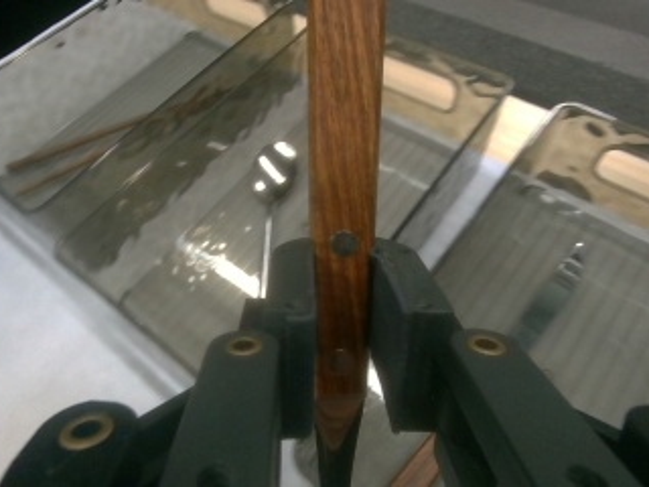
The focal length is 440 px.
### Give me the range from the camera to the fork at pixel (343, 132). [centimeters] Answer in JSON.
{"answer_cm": 8.2}

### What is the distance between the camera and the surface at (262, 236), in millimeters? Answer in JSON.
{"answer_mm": 326}

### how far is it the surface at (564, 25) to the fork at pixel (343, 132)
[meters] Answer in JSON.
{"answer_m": 1.717}

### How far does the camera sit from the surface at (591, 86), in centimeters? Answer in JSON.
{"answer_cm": 134.5}

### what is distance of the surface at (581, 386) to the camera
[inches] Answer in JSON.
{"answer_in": 10.4}

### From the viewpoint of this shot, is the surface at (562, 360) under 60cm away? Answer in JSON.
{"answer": true}

